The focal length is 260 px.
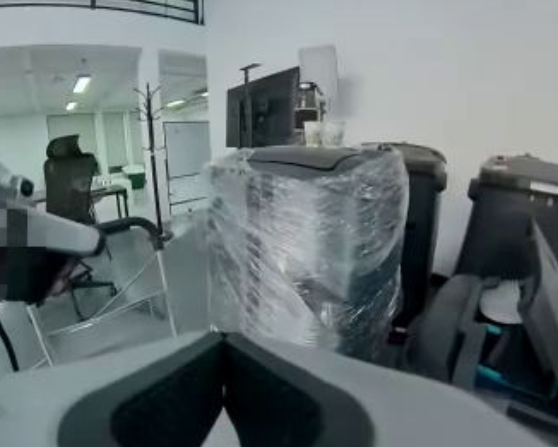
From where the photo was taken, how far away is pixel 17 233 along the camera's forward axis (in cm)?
13.7

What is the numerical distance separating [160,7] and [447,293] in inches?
167.17

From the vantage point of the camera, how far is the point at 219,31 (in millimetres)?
2826

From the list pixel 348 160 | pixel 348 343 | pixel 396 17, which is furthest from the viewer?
pixel 396 17

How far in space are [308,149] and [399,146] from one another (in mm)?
829

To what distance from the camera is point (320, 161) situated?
2.206 feet

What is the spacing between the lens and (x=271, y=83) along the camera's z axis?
215.2cm

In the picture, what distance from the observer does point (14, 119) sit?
321.8 centimetres

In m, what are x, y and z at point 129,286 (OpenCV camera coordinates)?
(-1.164, 0.522, 1.815)

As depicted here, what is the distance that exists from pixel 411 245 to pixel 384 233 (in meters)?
0.708

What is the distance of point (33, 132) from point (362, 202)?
6.094m

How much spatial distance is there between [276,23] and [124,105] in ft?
14.604

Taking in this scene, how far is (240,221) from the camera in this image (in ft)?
2.699

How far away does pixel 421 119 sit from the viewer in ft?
5.634

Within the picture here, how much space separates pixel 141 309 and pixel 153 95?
241.0 cm

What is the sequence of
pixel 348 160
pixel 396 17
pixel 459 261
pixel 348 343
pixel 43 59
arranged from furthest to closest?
1. pixel 43 59
2. pixel 396 17
3. pixel 459 261
4. pixel 348 343
5. pixel 348 160

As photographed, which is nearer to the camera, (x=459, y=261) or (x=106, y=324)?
(x=106, y=324)

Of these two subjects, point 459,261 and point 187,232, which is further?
point 187,232

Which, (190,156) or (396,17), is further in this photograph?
(190,156)

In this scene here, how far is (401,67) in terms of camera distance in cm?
169.5

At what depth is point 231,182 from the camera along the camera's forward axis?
0.829 meters

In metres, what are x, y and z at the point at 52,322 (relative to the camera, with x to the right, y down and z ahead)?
(-1.460, 0.697, 1.269)

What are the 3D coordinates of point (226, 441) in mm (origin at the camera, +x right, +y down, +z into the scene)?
(-143, 735, 727)
